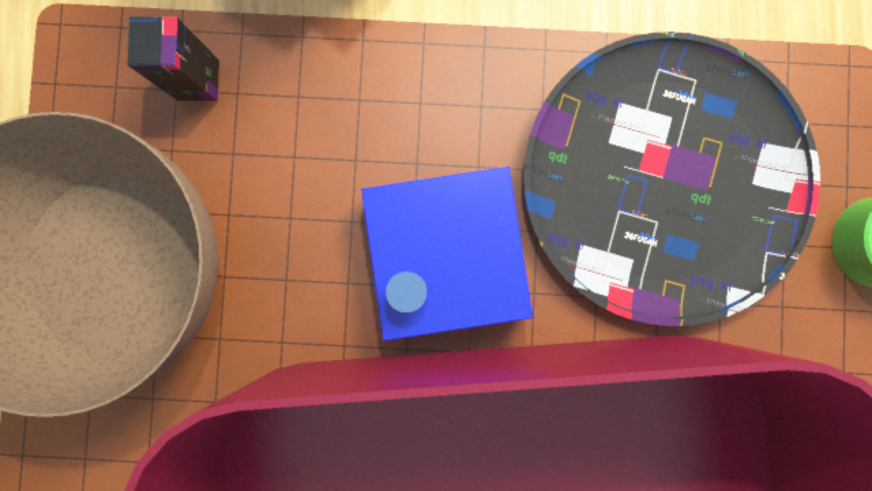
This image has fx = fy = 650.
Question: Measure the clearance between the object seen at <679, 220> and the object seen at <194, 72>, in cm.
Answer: 16 cm.

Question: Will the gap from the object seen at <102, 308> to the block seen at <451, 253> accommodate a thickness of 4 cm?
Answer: Yes.

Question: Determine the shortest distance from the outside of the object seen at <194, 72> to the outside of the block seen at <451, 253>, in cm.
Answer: 9 cm.

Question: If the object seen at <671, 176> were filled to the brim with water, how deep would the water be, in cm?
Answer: 1 cm.

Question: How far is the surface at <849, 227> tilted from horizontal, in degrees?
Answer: 90°.

